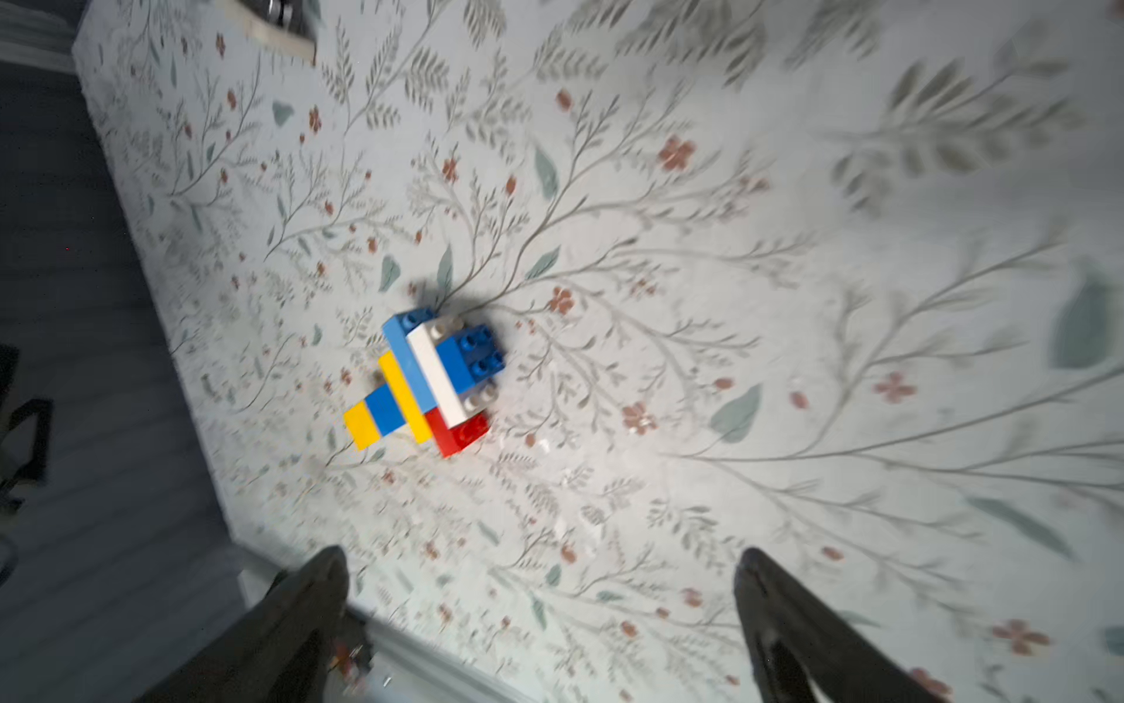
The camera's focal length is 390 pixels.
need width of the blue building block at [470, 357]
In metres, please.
0.034
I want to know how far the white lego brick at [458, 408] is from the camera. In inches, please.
9.7
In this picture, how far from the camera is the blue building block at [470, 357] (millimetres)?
245
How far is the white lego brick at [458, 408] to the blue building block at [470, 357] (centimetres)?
3.1
